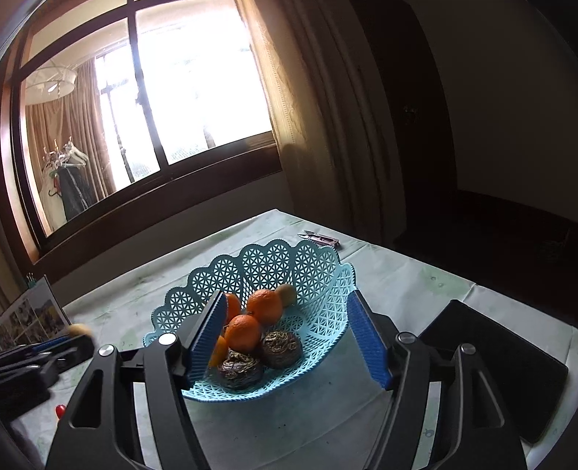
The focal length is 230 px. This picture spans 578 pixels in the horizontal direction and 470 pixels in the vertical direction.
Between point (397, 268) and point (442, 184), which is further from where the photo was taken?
point (442, 184)

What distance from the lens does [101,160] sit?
24.85 inches

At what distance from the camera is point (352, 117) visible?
776 mm

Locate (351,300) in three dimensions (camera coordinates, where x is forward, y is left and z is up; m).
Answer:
(0.109, -0.032, -0.034)

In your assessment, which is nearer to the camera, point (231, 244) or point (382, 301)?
point (382, 301)

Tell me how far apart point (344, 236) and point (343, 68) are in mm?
769

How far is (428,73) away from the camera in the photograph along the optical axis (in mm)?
1284

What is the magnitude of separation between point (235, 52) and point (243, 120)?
36.3cm

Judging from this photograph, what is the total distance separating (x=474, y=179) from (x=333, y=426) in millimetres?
2416

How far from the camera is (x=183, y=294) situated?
249 millimetres

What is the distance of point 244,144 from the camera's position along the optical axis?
2.916 feet

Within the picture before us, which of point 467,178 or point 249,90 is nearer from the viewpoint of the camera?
point 249,90

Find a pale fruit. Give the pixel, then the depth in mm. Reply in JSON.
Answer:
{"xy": [286, 295], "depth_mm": 239}

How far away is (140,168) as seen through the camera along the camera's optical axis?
2.419ft

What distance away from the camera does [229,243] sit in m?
0.479

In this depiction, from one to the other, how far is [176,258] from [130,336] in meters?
0.245

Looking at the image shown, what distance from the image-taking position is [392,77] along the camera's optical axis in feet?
3.532

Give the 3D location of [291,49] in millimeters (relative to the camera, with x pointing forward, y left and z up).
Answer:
(588, -13, 644)
